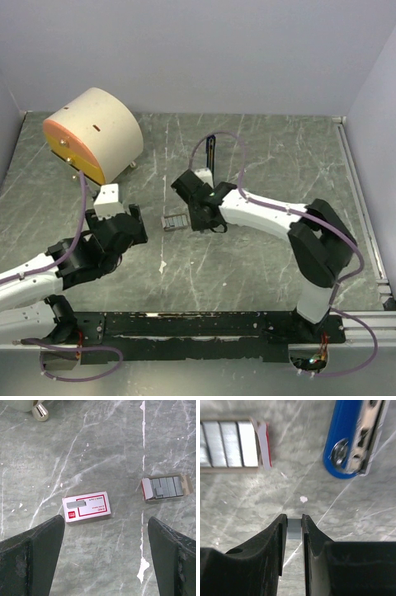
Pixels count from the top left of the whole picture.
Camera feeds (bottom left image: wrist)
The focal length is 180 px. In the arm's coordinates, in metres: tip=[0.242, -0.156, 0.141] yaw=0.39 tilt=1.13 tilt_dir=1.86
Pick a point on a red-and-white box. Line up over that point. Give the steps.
Red-and-white box: at (86, 505)
Going straight down, the gripper lands at: (91, 529)
Error right in the image ≈ -0.010 m
Error up in the image ≈ 0.033 m
Image right, in the arm's axes = (cos(yaw), sin(yaw)) = (cos(0.39), sin(0.39)) = (0.925, 0.380)
Image up, in the arm's axes = (-sin(yaw), cos(yaw)) = (-0.380, 0.925)
Move = error right × image right + error up × image up = -0.010 × (0.925, 0.380) + 0.033 × (-0.380, 0.925) = (-0.022, 0.027) m
Goal = tip + move = (0.242, -0.156) + (-0.022, 0.027) = (0.220, -0.129) m
Length of the move = √((-0.022)² + 0.027²) = 0.035 m
Lined up before moving (within 0.02 m)? 0.035 ≥ 0.02, so no
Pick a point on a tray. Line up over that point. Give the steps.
Tray: at (165, 487)
Going straight down, the gripper lands at: (91, 529)
Error right in the image ≈ 0.126 m
Error up in the image ≈ 0.075 m
Image right, in the arm's axes = (cos(yaw), sin(yaw)) = (cos(0.39), sin(0.39)) = (0.925, 0.380)
Image up, in the arm's axes = (-sin(yaw), cos(yaw)) = (-0.380, 0.925)
Move = error right × image right + error up × image up = 0.126 × (0.925, 0.380) + 0.075 × (-0.380, 0.925) = (0.088, 0.117) m
Goal = tip + move = (0.242, -0.156) + (0.088, 0.117) = (0.330, -0.039) m
Length of the move = √(0.088² + 0.117²) = 0.146 m
Lined up before moving (within 0.02 m)? 0.146 ≥ 0.02, so no
